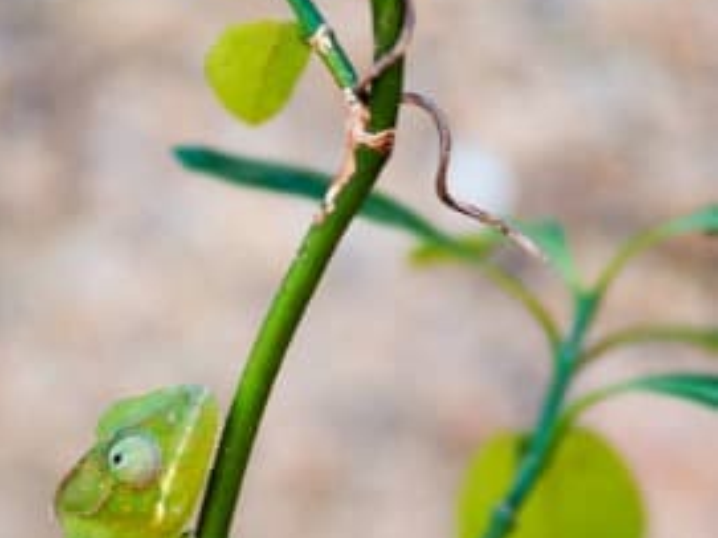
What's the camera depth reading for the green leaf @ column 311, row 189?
51.3 centimetres.
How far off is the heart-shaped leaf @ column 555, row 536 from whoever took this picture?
54.4 centimetres.
